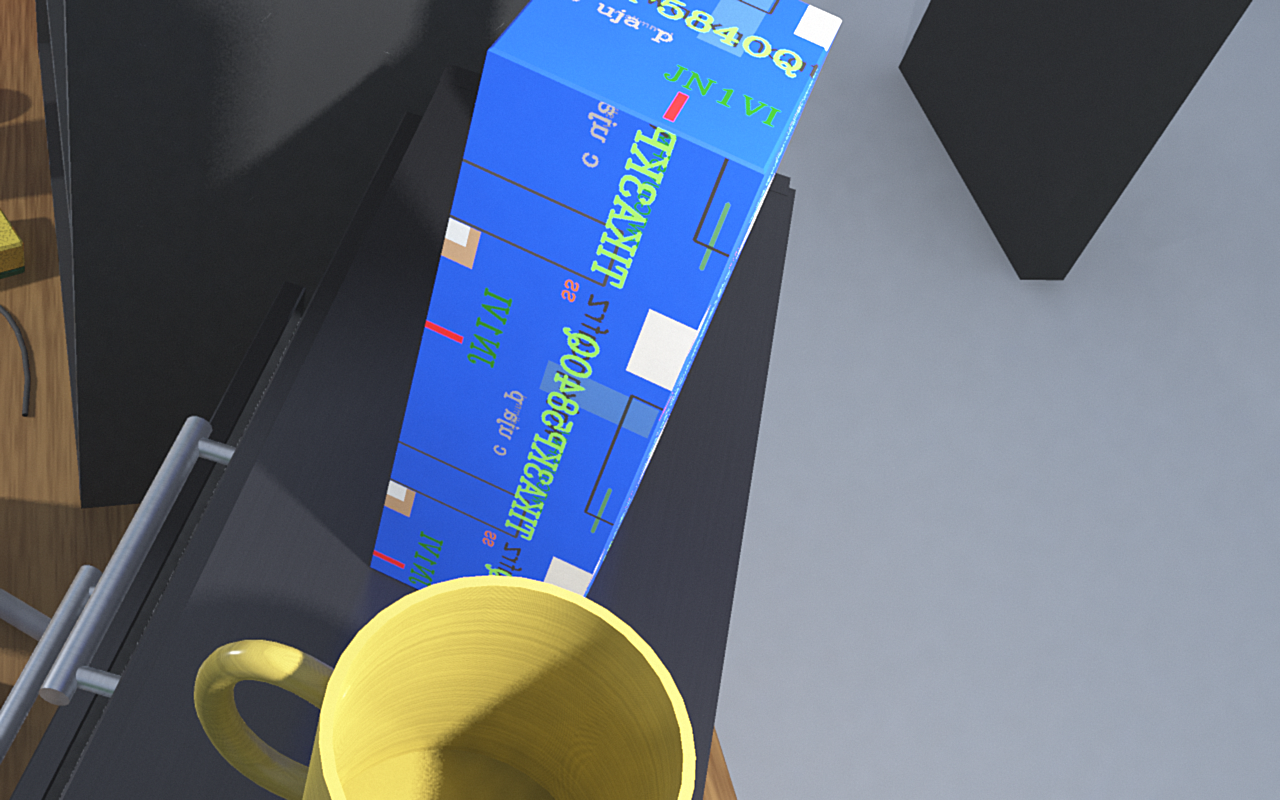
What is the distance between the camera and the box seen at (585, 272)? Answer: 35.5 centimeters.
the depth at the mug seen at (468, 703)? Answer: 41.1 centimeters.
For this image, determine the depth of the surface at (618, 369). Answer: 37.3 centimeters.
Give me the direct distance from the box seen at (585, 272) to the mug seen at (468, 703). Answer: 13.7 centimeters.
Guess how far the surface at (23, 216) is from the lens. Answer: 107.9 centimeters.
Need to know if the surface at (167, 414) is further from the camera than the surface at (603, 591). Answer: Yes.
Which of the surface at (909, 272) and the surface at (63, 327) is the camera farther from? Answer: The surface at (909, 272).
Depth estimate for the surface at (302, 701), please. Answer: 43.4 centimeters.
